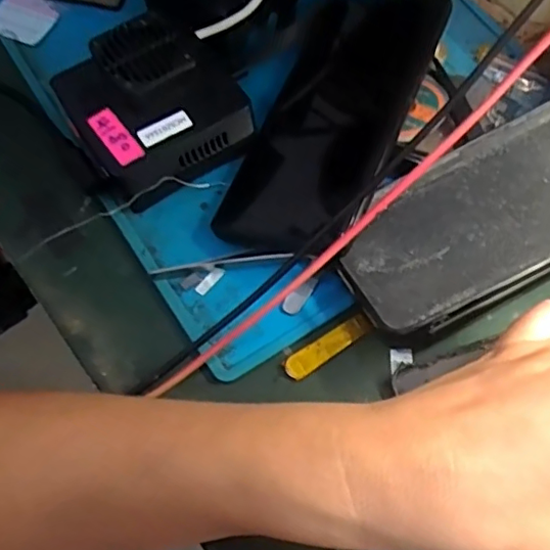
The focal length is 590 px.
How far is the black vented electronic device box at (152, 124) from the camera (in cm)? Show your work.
Edge pixels: (111, 28), (195, 178)
Physical size ≈ 8.5 cm
Apparent size = √((195 − 111)² + (178 − 28)²) = 172 px
Depth = focal length × physical size / apparent size = 590 × 8.5 / 172 = 29.2 cm
